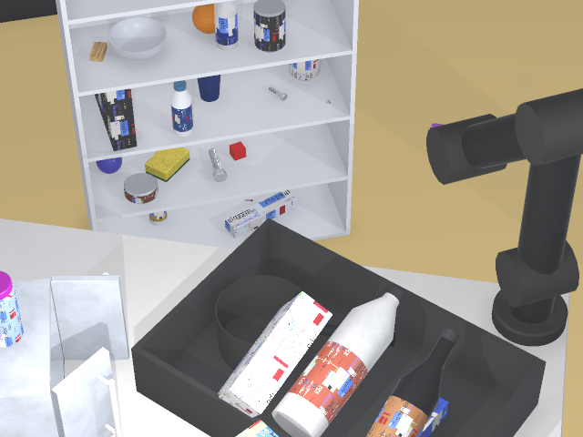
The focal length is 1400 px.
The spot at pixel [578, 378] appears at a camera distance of 11 ft.
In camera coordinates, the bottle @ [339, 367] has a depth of 8 ft.
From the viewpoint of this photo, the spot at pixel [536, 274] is 8 ft away.
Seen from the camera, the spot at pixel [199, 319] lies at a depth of 8 ft.
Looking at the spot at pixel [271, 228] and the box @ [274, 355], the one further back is the spot at pixel [271, 228].
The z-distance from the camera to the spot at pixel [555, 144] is 7 ft.
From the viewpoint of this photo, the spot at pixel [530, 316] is 8 ft away.
